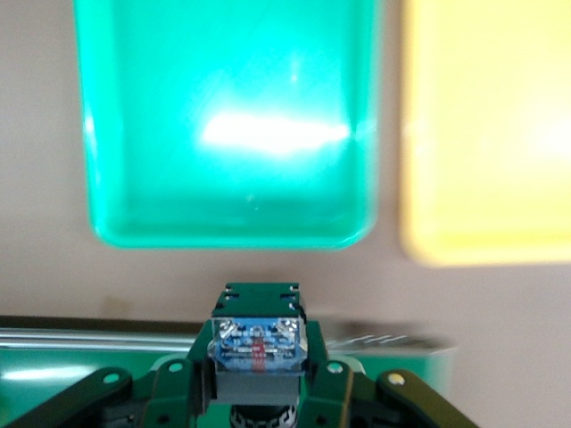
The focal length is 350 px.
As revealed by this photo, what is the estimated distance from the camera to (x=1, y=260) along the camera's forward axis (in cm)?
34.1

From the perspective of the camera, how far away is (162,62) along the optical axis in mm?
316

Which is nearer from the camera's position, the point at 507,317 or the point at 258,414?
the point at 258,414

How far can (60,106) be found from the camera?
32.0cm

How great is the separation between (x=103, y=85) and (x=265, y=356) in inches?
11.69

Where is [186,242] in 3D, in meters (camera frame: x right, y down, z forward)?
(-0.094, 0.026, 0.319)

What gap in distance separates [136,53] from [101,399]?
12.09 inches

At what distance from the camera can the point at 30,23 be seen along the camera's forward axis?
1.015 ft

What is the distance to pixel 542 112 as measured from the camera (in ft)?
1.078

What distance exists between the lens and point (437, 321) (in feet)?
1.178

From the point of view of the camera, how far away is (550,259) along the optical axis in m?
0.325

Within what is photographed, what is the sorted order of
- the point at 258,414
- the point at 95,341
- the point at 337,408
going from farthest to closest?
1. the point at 95,341
2. the point at 258,414
3. the point at 337,408

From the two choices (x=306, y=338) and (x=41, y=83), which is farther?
(x=41, y=83)

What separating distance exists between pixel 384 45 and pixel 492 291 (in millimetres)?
269

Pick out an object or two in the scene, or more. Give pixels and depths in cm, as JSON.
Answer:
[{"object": "blue relay", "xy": [257, 344], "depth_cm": 12.1}]

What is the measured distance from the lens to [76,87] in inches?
12.52

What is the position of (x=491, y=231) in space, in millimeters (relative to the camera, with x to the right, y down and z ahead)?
(205, 16, 345)

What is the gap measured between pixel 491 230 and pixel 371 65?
20.1cm
